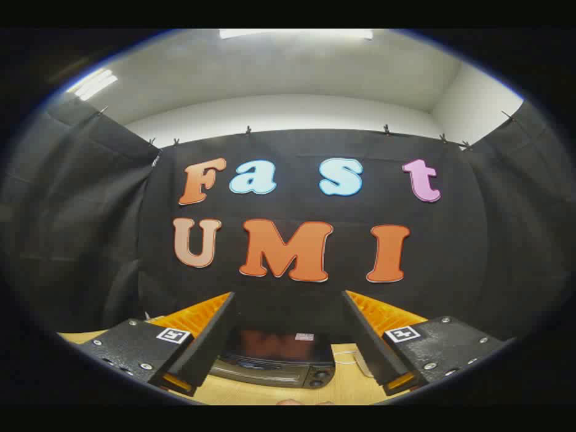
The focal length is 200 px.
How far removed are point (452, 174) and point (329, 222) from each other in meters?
0.653

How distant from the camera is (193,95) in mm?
1418

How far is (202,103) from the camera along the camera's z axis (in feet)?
5.048

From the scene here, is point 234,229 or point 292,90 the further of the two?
point 292,90

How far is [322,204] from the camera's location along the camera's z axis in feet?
2.461

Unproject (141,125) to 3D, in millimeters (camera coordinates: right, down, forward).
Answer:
(-1684, -1233, 1623)

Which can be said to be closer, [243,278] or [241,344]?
[241,344]

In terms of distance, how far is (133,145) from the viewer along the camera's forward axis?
813 millimetres

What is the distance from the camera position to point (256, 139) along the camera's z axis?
2.868 feet

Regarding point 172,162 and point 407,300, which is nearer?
point 407,300

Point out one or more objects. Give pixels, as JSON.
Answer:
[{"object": "toaster oven", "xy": [278, 362]}, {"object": "table", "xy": [347, 389]}]

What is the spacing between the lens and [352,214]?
72.2 cm

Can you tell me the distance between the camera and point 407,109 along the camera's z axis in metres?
1.315

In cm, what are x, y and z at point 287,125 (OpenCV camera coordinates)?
(-0.8, -76.5, 135.1)

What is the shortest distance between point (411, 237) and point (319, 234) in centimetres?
36.0

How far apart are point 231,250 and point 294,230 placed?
0.269 meters

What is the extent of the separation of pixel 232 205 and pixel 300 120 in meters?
0.999

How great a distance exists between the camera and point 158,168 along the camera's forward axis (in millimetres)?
971
